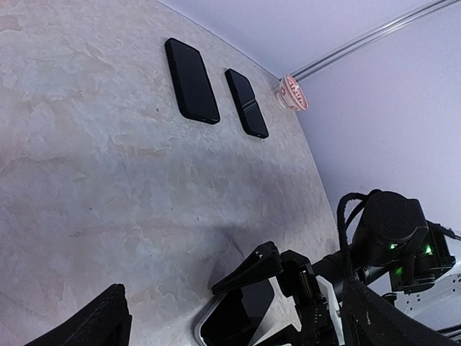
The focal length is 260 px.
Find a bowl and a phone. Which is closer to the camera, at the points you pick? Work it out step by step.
Bowl: at (290, 96), depth ≈ 64.0 cm
Phone: at (231, 322), depth ≈ 25.0 cm
Comparison: 25.0 < 64.0
Closer: phone
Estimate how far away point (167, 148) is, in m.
0.286
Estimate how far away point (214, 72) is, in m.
0.452
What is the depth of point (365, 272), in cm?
24.1
